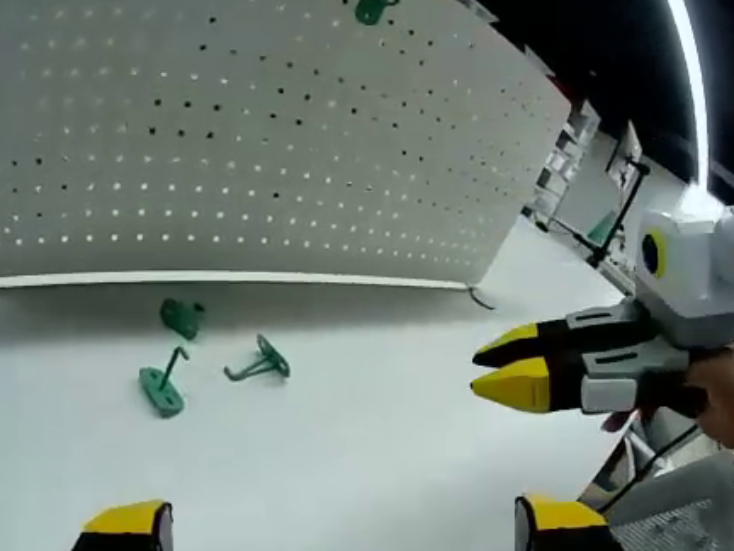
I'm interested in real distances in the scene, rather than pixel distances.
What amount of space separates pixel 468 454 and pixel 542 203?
4.560m

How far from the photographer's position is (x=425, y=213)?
0.458m

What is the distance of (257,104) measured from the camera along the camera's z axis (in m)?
0.283

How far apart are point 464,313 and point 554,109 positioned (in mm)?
351

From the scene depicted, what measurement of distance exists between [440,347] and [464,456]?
15.2 centimetres

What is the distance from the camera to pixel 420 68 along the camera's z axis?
0.332m

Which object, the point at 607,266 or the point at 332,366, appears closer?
the point at 332,366

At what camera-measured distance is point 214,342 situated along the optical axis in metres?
0.286

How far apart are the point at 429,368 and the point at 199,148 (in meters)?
0.313

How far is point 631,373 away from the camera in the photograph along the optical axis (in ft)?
0.474

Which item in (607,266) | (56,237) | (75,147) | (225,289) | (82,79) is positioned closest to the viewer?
(82,79)

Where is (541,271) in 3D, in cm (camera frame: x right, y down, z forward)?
(51.4, -2.9, 97.8)

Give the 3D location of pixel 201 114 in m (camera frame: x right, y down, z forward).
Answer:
(-0.136, -0.143, 0.263)

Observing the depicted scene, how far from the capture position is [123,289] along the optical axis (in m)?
0.293

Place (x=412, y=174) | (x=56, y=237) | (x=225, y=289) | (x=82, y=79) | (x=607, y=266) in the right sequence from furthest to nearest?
(x=607, y=266) → (x=412, y=174) → (x=225, y=289) → (x=56, y=237) → (x=82, y=79)

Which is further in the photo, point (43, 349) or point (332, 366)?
point (332, 366)

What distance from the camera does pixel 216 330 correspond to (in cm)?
29.9

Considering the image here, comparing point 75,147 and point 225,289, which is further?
point 225,289

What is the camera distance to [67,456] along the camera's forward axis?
0.144m

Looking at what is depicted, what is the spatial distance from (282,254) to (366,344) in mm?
134

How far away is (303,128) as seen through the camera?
0.318 metres

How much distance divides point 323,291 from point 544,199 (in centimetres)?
448.6

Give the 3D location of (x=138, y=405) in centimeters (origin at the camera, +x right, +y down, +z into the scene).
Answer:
(-16.0, 8.6, 20.3)
